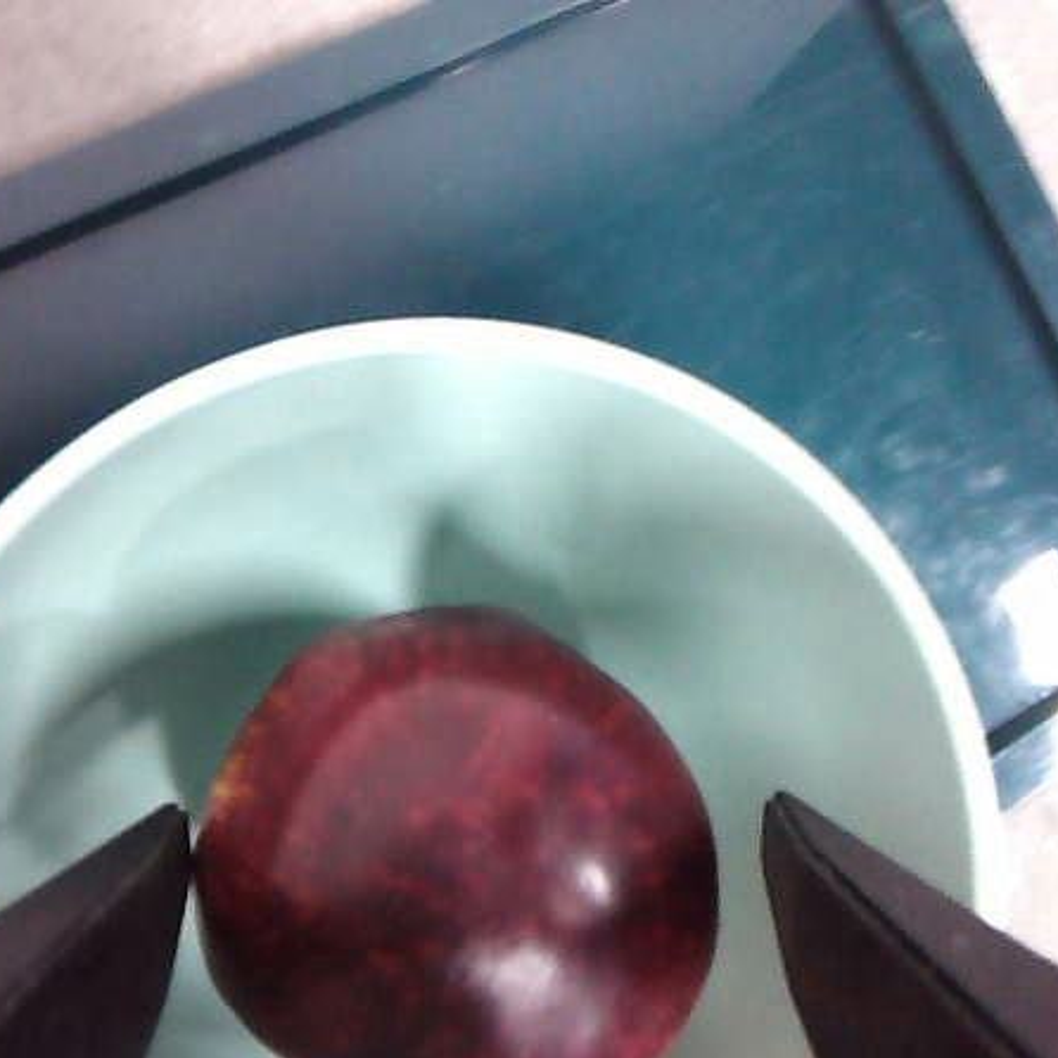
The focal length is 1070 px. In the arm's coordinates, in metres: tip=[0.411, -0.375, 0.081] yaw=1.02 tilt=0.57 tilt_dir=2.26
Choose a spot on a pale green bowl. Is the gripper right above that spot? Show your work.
Pale green bowl: pixel (333, 475)
Going straight down, the gripper lands at: (489, 829)
Offset right in the image ≈ -0.018 m
Offset up in the image ≈ 0.044 m
Image right, in the arm's axes = (cos(yaw), sin(yaw)) = (cos(1.02), sin(1.02)) = (0.523, 0.852)
Image up, in the arm's axes = (-sin(yaw), cos(yaw)) = (-0.852, 0.523)
Move = offset right * image right + offset up * image up = -0.018 * (0.523, 0.852) + 0.044 * (-0.852, 0.523) = (-0.047, 0.008) m
Target = tip + move = (0.411, -0.375) + (-0.047, 0.008) = (0.364, -0.367) m
Distance to move = sqrt((-0.047)^2 + 0.008^2) = 0.048 m
Lined up (within 0.02 m)? 0.048 >= 0.02, so no
